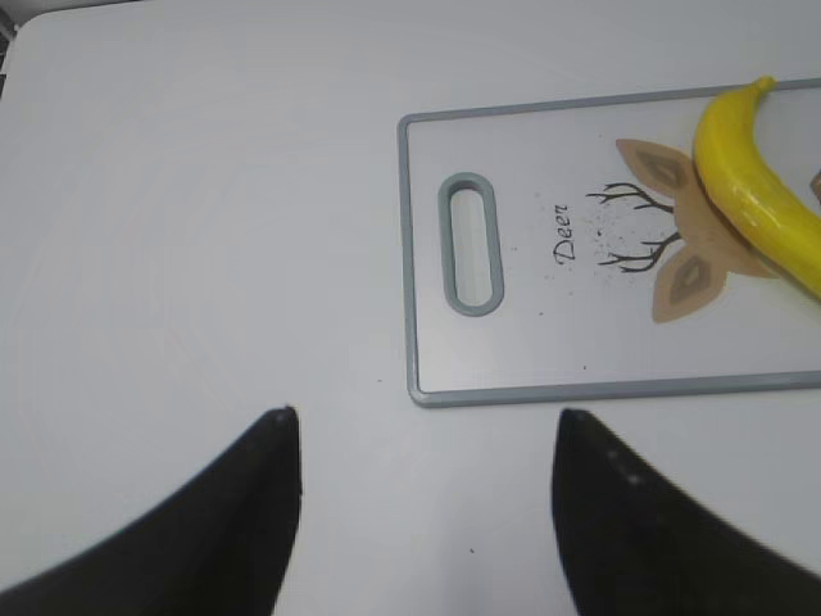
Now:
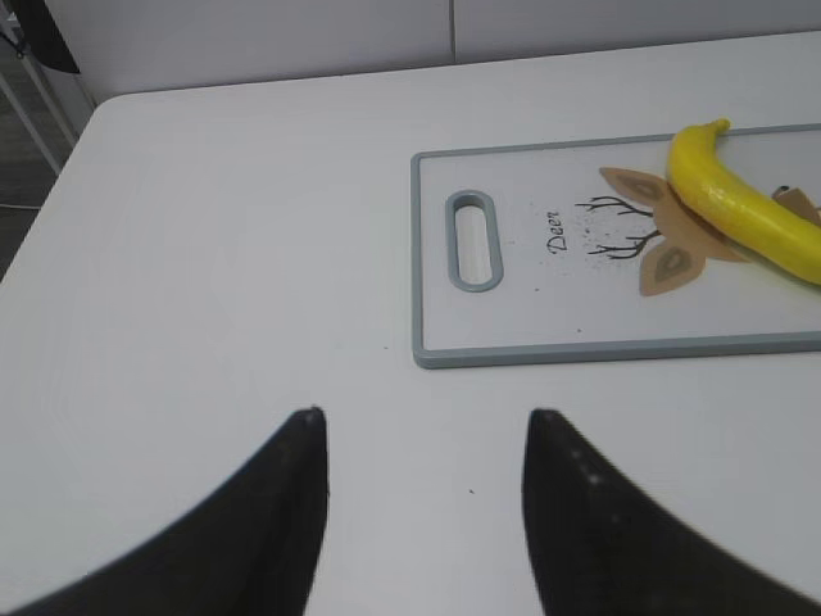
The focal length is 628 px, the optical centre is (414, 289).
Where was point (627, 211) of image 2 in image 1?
[645, 204]
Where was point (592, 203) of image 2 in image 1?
[605, 192]
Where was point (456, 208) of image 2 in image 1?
[451, 194]
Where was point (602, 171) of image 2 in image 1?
[619, 144]
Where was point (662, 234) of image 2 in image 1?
[682, 237]
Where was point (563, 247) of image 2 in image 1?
[571, 255]
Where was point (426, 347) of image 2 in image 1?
[421, 386]
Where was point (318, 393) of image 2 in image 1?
[311, 441]
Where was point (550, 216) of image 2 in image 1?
[558, 211]
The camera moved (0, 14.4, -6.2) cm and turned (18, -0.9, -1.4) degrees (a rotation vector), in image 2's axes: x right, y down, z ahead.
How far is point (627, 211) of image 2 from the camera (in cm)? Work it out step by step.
Same point in image 1: (645, 204)
Lens distortion: small
With the camera's turn undone = (645, 204) rotated by (-18, 0.9, 1.4) degrees = (658, 409)
Shift in y = 409 − 211 = 198 px
Pixels from centre = 409 − 289 = 120 px
Depth = (focal length × move down − pixels from centre × move ahead) ÷ shift = (628 × 14.4 − 120 × (-6.2)) ÷ 198 = (9043.2 − (-744)) ÷ 198 = 9787.2 ÷ 198 = 49.4 cm
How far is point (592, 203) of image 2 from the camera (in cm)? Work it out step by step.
Same point in image 1: (605, 192)
Lens distortion: small
With the camera's turn undone = (605, 192) rotated by (-18, 0.9, 1.4) degrees = (616, 396)
Shift in y = 396 − 203 = 193 px
Pixels from centre = 396 − 289 = 107 px
Depth = (focal length × move down − pixels from centre × move ahead) ÷ shift = (628 × 14.4 − 107 × (-6.2)) ÷ 193 = (9043.2 − (-663.4)) ÷ 193 = 9706.6 ÷ 193 = 50.3 cm
